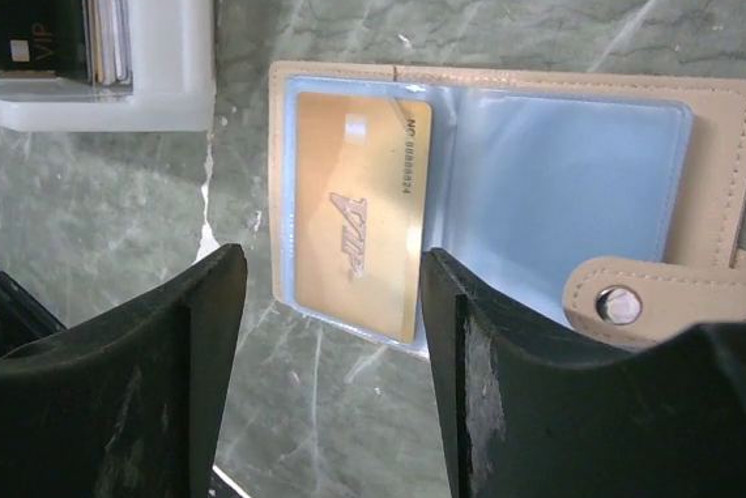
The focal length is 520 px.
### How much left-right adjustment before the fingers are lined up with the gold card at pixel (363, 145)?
right by 7 mm

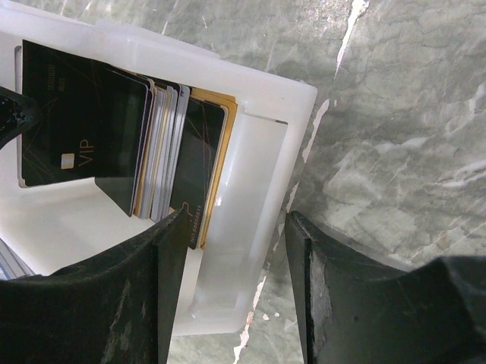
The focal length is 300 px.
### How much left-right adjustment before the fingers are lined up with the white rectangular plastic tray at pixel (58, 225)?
left by 114 mm

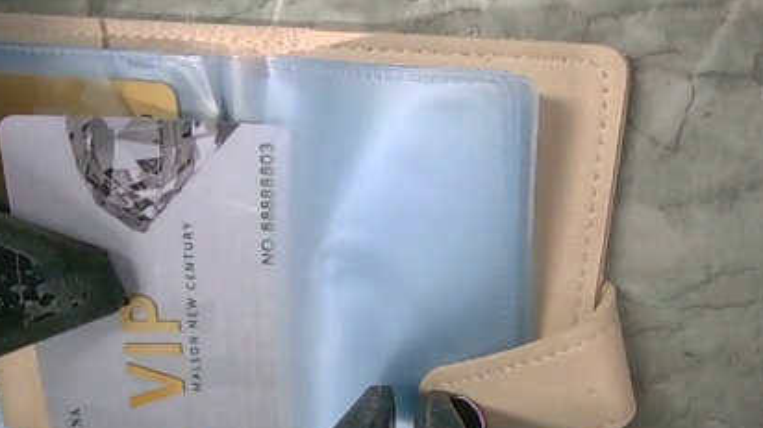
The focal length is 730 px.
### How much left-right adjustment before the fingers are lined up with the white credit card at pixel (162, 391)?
left by 57 mm

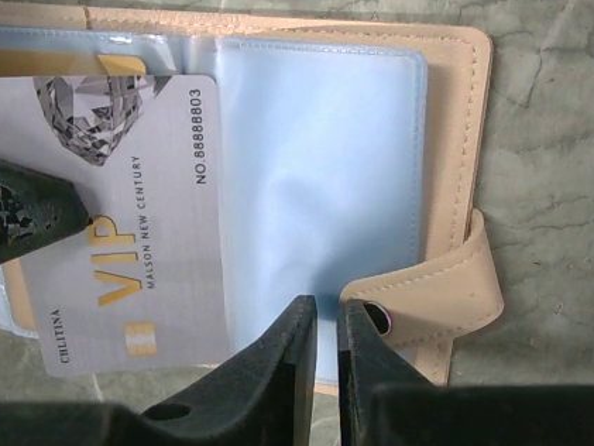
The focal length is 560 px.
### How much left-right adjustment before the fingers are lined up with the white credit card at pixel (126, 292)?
left by 60 mm

